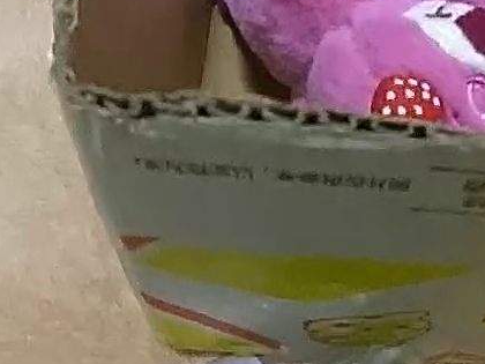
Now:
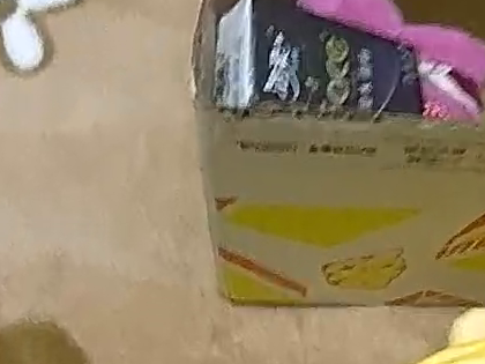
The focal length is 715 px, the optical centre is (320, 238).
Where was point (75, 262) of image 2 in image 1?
out of view
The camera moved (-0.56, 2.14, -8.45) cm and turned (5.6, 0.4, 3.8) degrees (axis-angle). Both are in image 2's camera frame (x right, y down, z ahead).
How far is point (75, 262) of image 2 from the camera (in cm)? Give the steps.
Match in image 1: out of view, so can't triangulate
Depth by eye ≈ 26.3 cm
